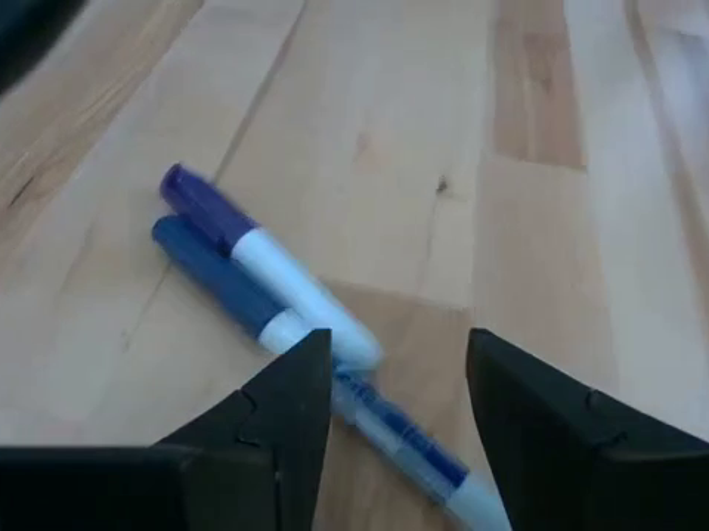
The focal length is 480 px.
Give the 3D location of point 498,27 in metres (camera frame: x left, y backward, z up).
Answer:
(-0.074, -0.244, 0.122)

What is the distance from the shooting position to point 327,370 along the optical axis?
90mm

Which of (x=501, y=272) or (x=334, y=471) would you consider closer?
(x=334, y=471)

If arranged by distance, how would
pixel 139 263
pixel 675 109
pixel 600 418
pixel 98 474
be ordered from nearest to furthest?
pixel 98 474
pixel 600 418
pixel 139 263
pixel 675 109

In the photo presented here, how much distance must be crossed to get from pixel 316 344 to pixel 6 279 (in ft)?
0.33

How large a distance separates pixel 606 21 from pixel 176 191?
0.25 meters

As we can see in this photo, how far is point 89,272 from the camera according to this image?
0.454 ft

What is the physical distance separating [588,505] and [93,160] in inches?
6.71

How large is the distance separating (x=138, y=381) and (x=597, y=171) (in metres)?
0.18

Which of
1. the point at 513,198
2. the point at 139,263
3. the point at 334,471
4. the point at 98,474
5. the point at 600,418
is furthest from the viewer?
the point at 513,198

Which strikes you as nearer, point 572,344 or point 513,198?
point 572,344

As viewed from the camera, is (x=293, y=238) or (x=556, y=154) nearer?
(x=293, y=238)

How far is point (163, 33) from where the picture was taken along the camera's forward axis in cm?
20.9

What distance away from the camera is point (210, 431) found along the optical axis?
61 millimetres

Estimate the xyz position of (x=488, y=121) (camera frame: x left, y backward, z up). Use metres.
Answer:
(-0.056, -0.199, 0.060)

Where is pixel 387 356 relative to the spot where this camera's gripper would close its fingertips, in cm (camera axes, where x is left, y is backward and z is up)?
(0.2, -2.5, -0.5)

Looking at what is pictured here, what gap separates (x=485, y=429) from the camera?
9.4 cm

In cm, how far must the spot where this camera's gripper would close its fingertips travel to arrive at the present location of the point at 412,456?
2.5

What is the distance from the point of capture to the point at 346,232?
158 millimetres

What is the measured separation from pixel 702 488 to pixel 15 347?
0.14 metres

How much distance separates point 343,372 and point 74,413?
2.61 inches

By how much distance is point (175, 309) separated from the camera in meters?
0.14

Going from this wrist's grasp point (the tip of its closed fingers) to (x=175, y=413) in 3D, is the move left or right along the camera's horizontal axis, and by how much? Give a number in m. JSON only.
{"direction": "left", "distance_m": 0.056}

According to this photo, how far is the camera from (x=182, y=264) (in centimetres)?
13.7

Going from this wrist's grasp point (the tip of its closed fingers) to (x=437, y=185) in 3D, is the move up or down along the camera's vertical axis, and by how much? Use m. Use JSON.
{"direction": "up", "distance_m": 0.049}

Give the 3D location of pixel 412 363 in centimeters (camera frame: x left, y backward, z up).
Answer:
(-1.6, -13.3, -2.7)

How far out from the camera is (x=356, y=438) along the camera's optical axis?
0.12 metres
